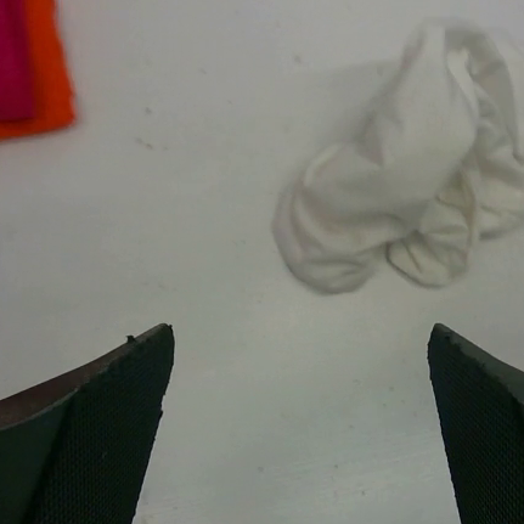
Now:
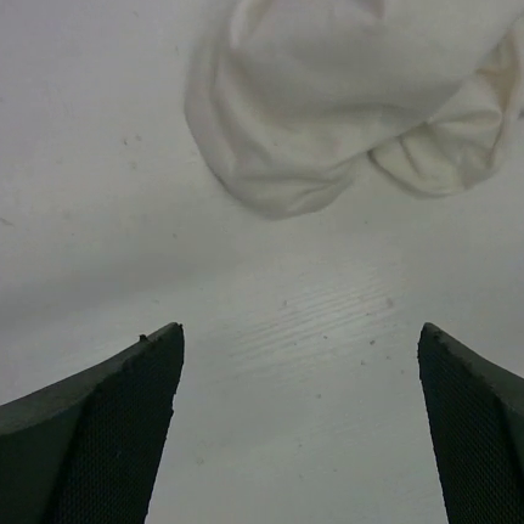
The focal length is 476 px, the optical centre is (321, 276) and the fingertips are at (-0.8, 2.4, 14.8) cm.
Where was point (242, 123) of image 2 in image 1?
[307, 229]
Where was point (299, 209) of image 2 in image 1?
[340, 286]
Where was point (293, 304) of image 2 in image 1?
[334, 354]
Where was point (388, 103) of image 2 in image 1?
[391, 214]
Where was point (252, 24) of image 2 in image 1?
[317, 174]
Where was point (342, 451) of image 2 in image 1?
[369, 476]
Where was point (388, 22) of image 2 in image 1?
[386, 169]
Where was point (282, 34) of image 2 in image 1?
[332, 177]
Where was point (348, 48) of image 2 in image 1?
[367, 182]
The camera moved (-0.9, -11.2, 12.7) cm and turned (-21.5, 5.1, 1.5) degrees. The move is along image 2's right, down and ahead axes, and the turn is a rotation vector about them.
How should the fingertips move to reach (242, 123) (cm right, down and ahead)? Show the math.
In image 1: (307, 229)
Lens distortion: small
With the camera's turn undone = (307, 229) rotated by (21.5, -5.1, -1.5) degrees = (256, 32)
Shift in y = 32 - 123 = -91 px
Pixels from centre = 32 - 276 = -244 px
Depth = (focal length * move down - pixels from centre * move ahead) / shift = (476 * (-11.2) - (-244) * 12.7) / (-91) = (-5331.2 - (-3098.8)) / (-91) = -2232.4 / (-91) = 24.5 cm
Right of the camera = (x - centre x) * depth / focal length = (242 - 321) * 24.5 / 476 = -4.1 cm
Down from the camera = (y - centre y) * depth / focal length = (123 - 276) * 24.5 / 476 = -7.9 cm
Offset = (right, down, depth) - fingertips = (-4.1, -7.9, 24.5) - (-0.8, 2.4, 14.8) = (-3.3, -10.3, 9.7) cm
Between the fingers? no
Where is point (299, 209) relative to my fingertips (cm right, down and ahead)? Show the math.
In image 1: (340, 286)
Lens distortion: small
With the camera's turn undone = (340, 286) rotated by (21.5, -5.1, -1.5) degrees = (295, 100)
Shift in y = 100 - 209 = -109 px
Pixels from centre = 100 - 276 = -176 px
Depth = (focal length * move down - pixels from centre * move ahead) / shift = (476 * (-11.2) - (-176) * 12.7) / (-109) = (-5331.2 - (-2235.2)) / (-109) = -3096 / (-109) = 28.4 cm
Right of the camera = (x - centre x) * depth / focal length = (299 - 321) * 28.4 / 476 = -1.3 cm
Down from the camera = (y - centre y) * depth / focal length = (209 - 276) * 28.4 / 476 = -4.0 cm
Offset = (right, down, depth) - fingertips = (-1.3, -4.0, 28.4) - (-0.8, 2.4, 14.8) = (-0.5, -6.4, 13.6) cm
Between the fingers? no
